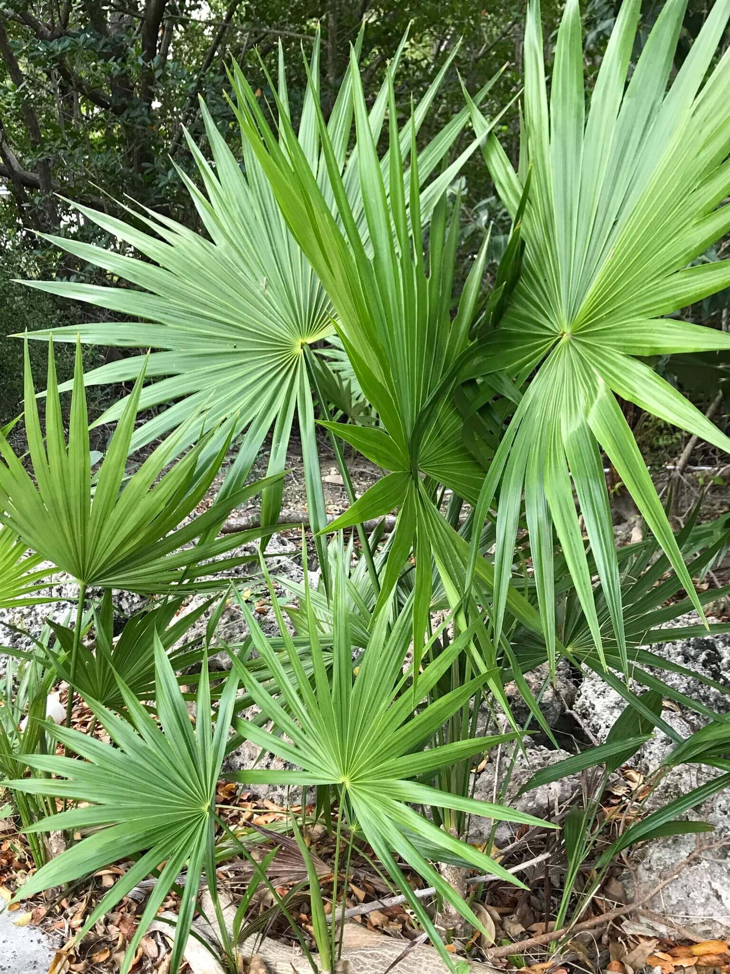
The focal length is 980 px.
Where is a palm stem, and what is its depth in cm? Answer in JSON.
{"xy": [343, 475], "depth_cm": 123.4}
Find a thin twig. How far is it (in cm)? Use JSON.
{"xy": [432, 889], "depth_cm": 127.2}
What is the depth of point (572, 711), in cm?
172.8
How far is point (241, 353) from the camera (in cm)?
124.1
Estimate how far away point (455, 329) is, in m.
1.05
